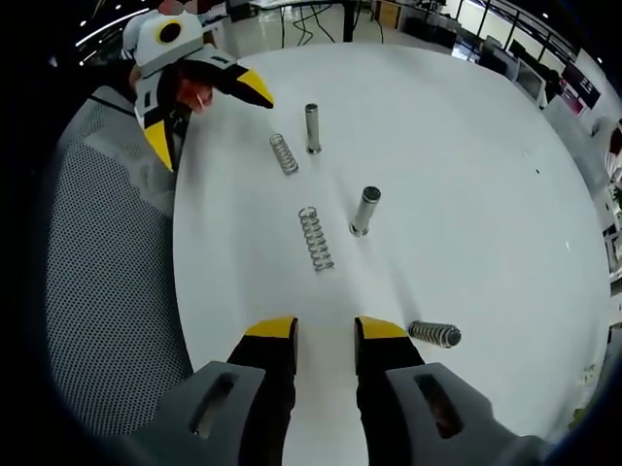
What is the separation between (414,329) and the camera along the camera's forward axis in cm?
13.5

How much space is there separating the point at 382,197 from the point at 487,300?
0.503ft

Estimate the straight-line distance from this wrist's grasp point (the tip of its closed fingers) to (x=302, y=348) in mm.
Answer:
36

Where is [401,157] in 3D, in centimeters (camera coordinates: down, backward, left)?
(-8.1, -20.7, -9.3)

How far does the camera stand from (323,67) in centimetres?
30.0

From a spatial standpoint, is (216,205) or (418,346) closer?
(418,346)

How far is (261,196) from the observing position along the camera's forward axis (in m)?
0.191

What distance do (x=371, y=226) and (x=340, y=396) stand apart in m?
0.148

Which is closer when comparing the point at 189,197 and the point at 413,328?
the point at 413,328

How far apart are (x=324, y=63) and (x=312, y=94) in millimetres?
139

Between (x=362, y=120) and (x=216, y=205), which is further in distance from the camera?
(x=362, y=120)

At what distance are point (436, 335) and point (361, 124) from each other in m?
0.235

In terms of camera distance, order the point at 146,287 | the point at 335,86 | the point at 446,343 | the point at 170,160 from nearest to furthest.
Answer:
the point at 446,343 < the point at 170,160 < the point at 146,287 < the point at 335,86

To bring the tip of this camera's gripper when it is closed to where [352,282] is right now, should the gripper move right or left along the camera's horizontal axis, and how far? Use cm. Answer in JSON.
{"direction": "right", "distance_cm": 2.3}

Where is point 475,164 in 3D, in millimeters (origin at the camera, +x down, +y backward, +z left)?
(-89, -208, -212)

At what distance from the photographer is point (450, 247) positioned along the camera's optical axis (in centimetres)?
16.7

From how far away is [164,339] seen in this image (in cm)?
14.0

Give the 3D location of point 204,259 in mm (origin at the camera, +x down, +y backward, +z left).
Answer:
(27, -169, 106)

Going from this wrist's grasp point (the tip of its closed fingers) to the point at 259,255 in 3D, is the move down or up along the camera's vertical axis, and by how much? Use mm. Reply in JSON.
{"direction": "up", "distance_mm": 40}

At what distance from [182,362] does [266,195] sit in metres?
0.195

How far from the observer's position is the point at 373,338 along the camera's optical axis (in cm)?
7.8

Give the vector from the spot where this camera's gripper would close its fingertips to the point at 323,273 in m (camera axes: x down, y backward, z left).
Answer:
(-0.027, -0.037, 0.000)

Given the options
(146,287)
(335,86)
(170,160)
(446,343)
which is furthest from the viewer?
(335,86)

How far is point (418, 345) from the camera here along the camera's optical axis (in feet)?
0.445

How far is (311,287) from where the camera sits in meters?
0.158

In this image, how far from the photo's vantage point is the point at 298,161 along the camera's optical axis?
207 mm

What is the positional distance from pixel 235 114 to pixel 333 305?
0.281 meters
